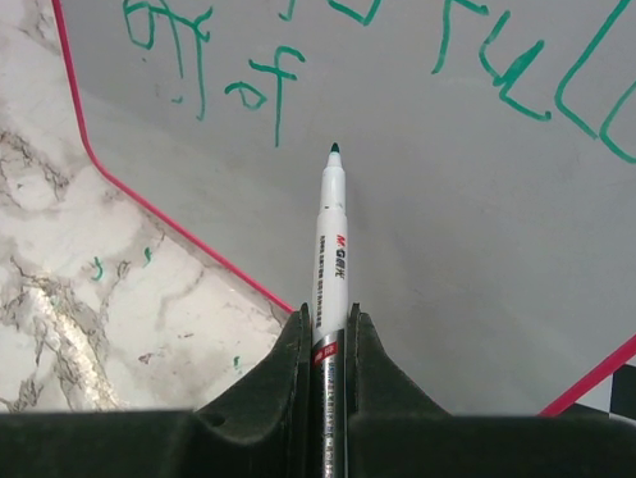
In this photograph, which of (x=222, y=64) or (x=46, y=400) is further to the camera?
(x=46, y=400)

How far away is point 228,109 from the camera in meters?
0.27

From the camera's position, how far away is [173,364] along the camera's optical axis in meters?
0.34

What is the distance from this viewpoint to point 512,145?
181 mm

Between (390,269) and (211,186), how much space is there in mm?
126

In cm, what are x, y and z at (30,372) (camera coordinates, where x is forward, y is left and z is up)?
(34.2, 19.0, -8.9)

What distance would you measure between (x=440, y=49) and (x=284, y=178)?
0.11 metres

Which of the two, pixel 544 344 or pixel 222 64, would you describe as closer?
pixel 544 344

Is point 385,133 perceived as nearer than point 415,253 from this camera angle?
Yes

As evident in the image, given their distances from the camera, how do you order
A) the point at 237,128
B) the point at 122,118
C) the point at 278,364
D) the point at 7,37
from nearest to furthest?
the point at 278,364
the point at 237,128
the point at 122,118
the point at 7,37

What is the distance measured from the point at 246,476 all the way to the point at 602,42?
6.28 inches

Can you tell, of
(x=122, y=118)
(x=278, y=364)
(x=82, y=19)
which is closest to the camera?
(x=278, y=364)

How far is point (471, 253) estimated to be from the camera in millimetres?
218

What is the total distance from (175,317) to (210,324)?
0.98 inches

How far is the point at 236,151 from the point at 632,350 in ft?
0.70

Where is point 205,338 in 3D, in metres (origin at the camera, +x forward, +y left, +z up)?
(0.349, 0.077, -0.069)

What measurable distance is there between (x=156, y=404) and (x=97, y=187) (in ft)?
0.57

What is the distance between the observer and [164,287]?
0.36m

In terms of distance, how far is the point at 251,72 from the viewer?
0.795 ft

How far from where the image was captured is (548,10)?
0.500 feet

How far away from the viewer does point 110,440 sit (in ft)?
0.11

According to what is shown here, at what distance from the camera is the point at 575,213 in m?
0.18

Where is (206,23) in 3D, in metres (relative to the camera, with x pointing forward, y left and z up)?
(0.244, 0.052, 0.101)
